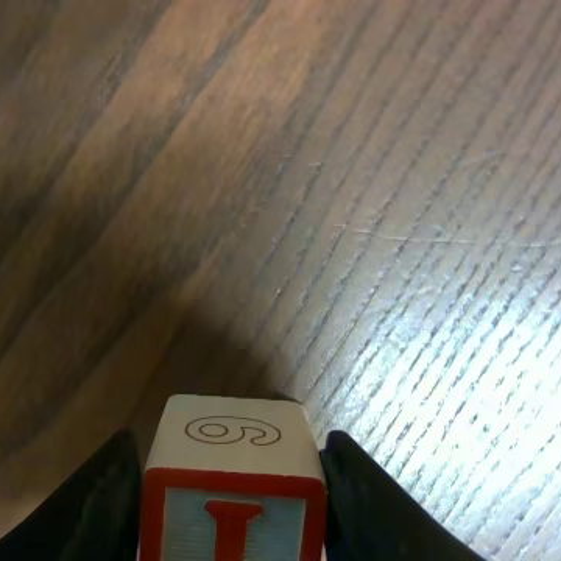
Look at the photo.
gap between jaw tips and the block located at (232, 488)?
It measures 0.7 in.
